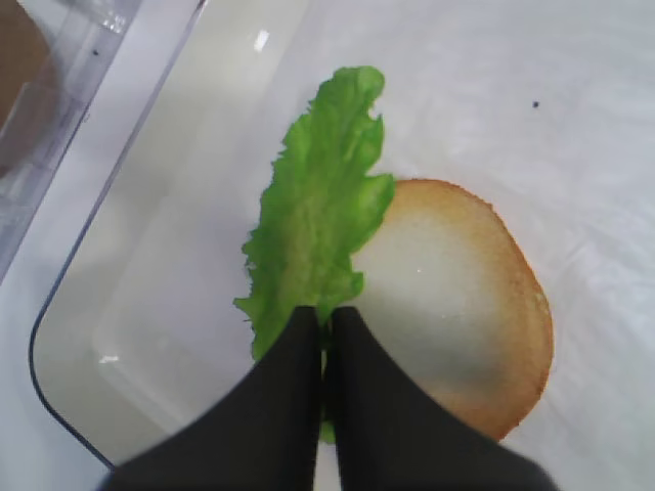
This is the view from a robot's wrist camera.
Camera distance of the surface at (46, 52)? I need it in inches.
approximately 8.8in
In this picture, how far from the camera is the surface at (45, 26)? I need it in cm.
approximately 25.0cm
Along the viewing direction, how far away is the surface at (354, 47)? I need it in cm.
approximately 20.0cm
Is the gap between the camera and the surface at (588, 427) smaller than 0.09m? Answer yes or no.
no
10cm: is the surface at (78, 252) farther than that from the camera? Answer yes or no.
yes
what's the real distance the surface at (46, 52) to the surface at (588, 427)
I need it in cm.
approximately 26.4cm
